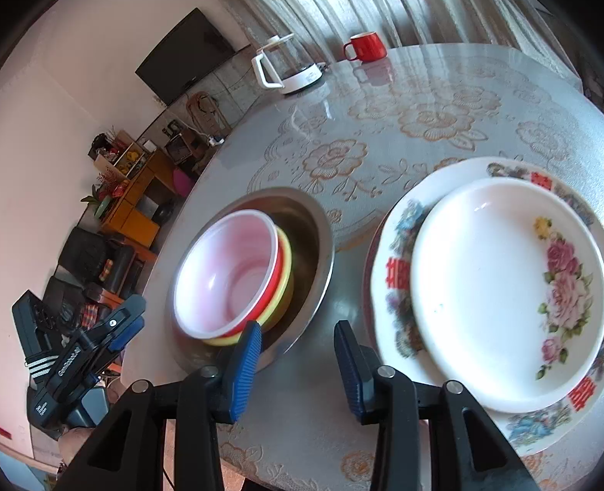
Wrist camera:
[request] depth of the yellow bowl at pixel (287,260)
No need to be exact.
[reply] I'd say 17 cm.
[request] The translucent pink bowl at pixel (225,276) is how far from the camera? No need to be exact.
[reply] I'd estimate 23 cm.
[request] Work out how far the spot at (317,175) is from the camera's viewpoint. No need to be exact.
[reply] It's 28 cm away.
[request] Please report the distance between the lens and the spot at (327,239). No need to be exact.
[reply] I'd estimate 15 cm.
